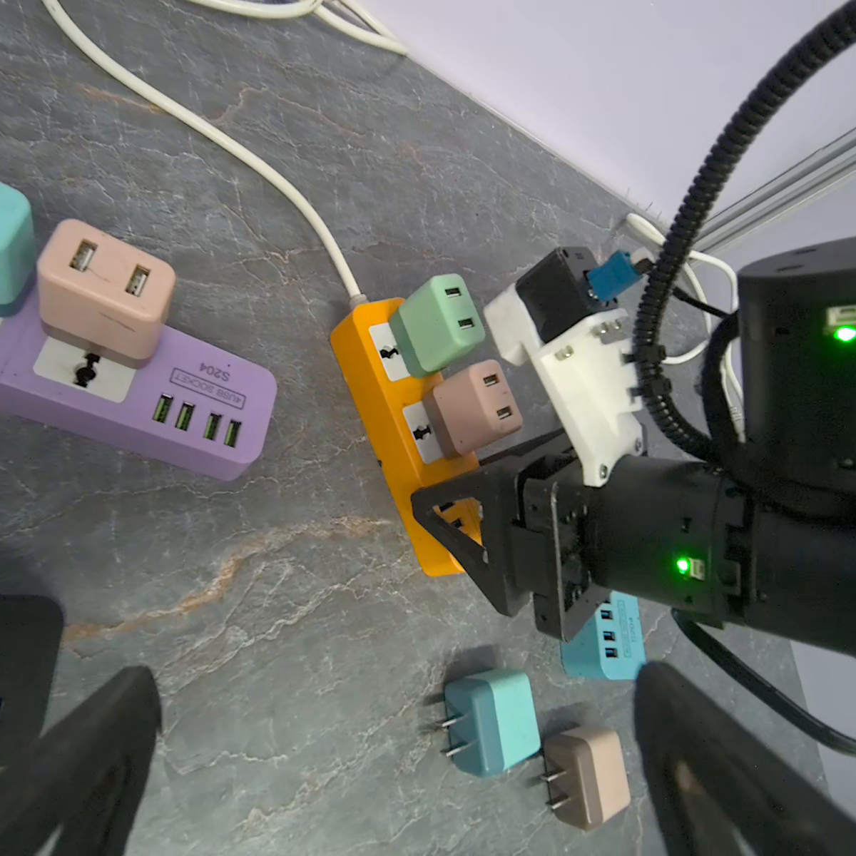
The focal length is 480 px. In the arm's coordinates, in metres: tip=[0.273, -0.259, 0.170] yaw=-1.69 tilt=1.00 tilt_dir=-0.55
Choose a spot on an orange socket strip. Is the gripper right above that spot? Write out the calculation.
Orange socket strip: pixel (388, 394)
Spot straight below the gripper: (190, 668)
Gap right in the picture: about 0.082 m
Gap up in the picture: about 0.134 m
Picture right, in the arm's axes = (cos(yaw), sin(yaw)) = (cos(-1.69), sin(-1.69)) = (-0.119, -0.993)
Picture up, in the arm's axes = (-sin(yaw), cos(yaw)) = (0.993, -0.119)
Move = gap right * picture right + gap up * picture up = 0.082 * (-0.119, -0.993) + 0.134 * (0.993, -0.119) = (0.123, -0.097) m
Target = tip + move = (0.273, -0.259) + (0.123, -0.097) = (0.396, -0.356) m
Length of the move = sqrt(0.123^2 + (-0.097)^2) = 0.157 m
Lined up (within 0.02 m)? 0.157 >= 0.02, so no
